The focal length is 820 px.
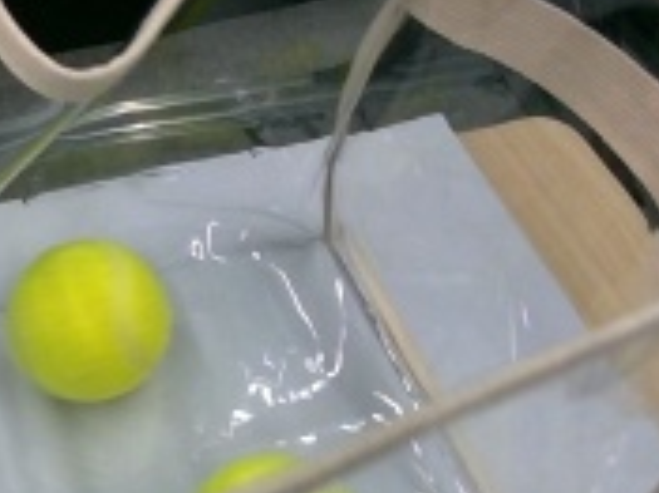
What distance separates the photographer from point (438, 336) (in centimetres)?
40.0

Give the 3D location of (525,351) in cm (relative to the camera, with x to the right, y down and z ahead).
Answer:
(9.2, 5.1, 40.7)

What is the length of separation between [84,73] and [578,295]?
322mm

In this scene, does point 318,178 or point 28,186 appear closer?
point 28,186

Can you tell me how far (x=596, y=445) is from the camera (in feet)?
1.244

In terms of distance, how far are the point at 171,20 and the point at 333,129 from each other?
0.133 m

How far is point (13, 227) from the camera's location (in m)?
0.388

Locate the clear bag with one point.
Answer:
(472,472)

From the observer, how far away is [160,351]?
346 mm

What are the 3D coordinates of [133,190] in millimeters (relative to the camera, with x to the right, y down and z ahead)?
(-102, -29, 417)

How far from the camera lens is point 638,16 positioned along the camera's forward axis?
0.266m

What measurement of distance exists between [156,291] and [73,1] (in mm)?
1063

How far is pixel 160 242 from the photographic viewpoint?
0.400 metres

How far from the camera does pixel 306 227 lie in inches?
16.66

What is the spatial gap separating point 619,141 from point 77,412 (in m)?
0.233

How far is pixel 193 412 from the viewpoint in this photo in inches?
13.72

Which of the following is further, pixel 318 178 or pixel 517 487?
pixel 318 178

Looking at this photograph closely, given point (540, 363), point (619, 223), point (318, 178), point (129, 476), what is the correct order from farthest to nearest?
point (619, 223)
point (318, 178)
point (129, 476)
point (540, 363)
